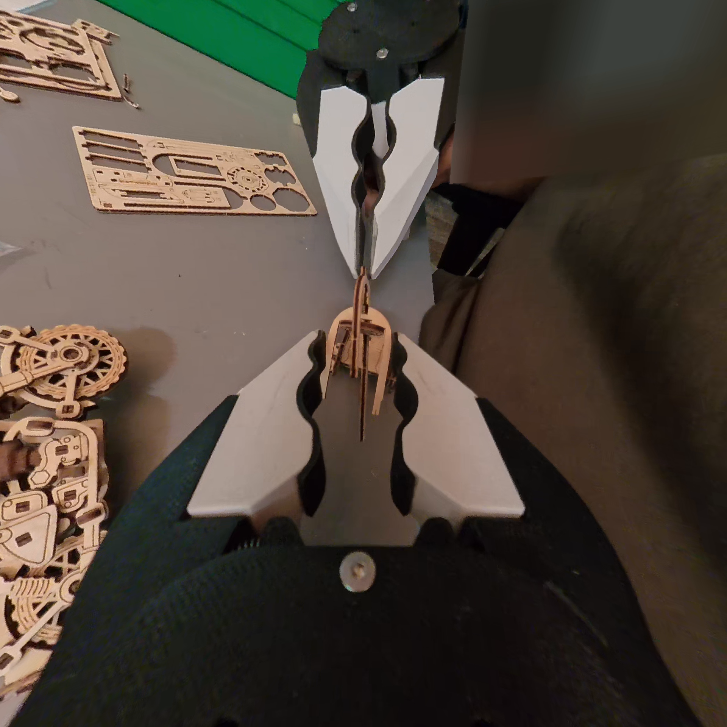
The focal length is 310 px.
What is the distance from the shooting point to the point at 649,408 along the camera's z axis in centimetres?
15.0

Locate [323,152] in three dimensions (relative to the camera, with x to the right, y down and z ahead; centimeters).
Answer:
(-2.0, -10.4, 15.0)

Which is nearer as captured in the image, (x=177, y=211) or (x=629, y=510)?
(x=629, y=510)

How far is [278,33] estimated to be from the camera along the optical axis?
0.332 metres

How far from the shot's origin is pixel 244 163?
0.285 metres

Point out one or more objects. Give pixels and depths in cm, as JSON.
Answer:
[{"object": "grey table", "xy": [216, 275], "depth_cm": 21.6}, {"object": "built wooden motorcycle model", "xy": [62, 366], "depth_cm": 12.1}, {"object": "thin hooked wooden strip", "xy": [361, 409], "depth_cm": 15.2}]

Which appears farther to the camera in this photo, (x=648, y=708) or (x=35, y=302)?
(x=35, y=302)

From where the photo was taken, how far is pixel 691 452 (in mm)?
132

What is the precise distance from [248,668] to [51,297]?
21.5 cm

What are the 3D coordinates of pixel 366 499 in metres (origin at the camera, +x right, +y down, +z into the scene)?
(0.002, 0.081, 0.181)

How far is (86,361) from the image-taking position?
0.126 metres

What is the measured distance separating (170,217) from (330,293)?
0.129 meters

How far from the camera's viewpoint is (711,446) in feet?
0.415

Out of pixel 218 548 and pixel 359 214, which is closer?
pixel 218 548

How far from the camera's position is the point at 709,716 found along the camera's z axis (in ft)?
0.373

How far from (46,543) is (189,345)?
0.357 ft

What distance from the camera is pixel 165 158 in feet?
0.826
